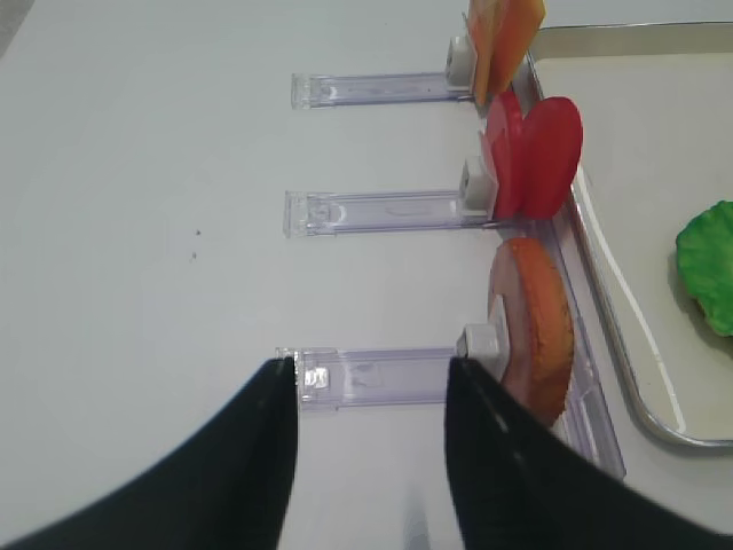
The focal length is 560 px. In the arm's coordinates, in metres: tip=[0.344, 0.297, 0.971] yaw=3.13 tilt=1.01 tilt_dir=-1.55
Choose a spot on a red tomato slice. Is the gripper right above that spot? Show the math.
Red tomato slice: pixel (553, 126)
Going straight down, the gripper lands at: (391, 542)
Gap right in the image ≈ 0.105 m
Gap up in the image ≈ 0.205 m
Image right, in the arm's axes = (cos(yaw), sin(yaw)) = (cos(3.13), sin(3.13)) = (-1.000, 0.012)
Image up, in the arm's axes = (-sin(yaw), cos(yaw)) = (-0.012, -1.000)
Move = gap right × image right + gap up × image up = 0.105 × (-1.000, 0.012) + 0.205 × (-0.012, -1.000) = (-0.107, -0.204) m
Goal = tip + move = (0.344, 0.297) + (-0.107, -0.204) = (0.237, 0.093) m
Distance to move = √((-0.107)² + (-0.204)²) = 0.230 m
Lined up (within 0.02 m)? 0.230 ≥ 0.02, so no
